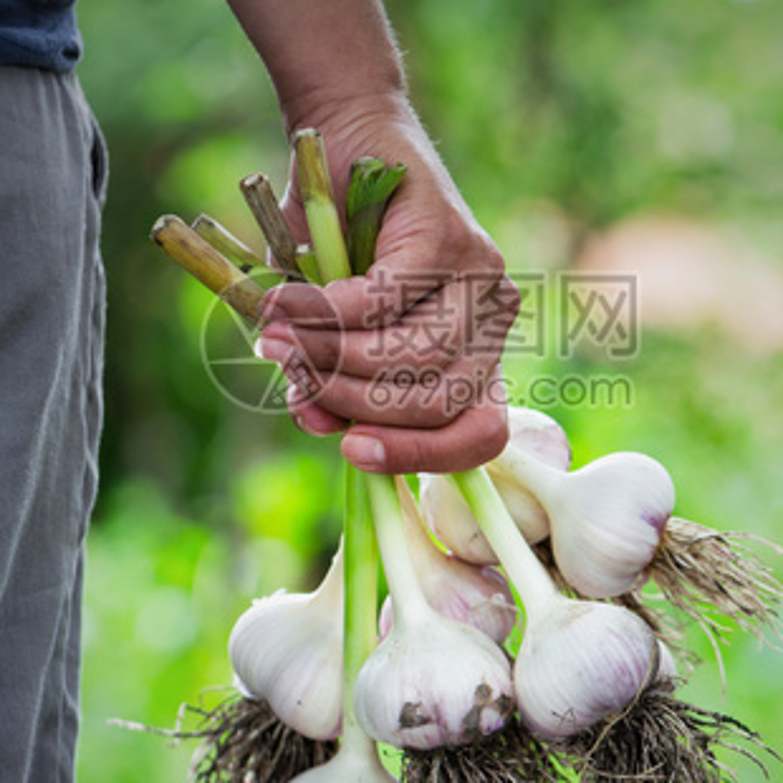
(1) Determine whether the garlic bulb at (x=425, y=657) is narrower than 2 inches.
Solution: Yes.
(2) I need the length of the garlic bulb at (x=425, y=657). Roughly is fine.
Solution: 3 inches.
